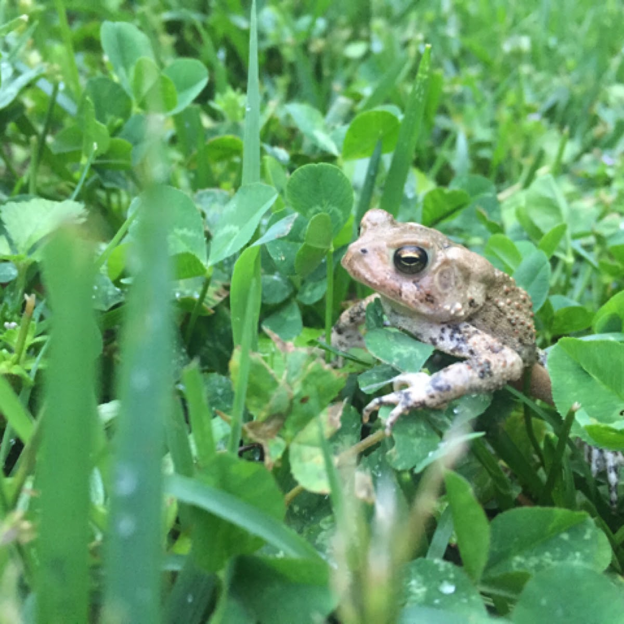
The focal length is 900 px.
**does the spot at <280, 420> sit closer to the lens than the green leaf located at <406, 138> does
True or false?**
True

**does the spot at <613, 201> sit closer to the lens than the spot at <467, 529> does
True or false?**
False

**Please verify whether the lens is less than 0.1 meters from the spot at <126, 482>. True or false?**
True

**Between the green leaf located at <406, 138> and the spot at <280, 420>, what's the distance (meters)? Leave out the unit.**
0.065

**Next, the distance between the spot at <613, 201> and the spot at <126, 482>. Use meters. Leave out the unit.**
0.135

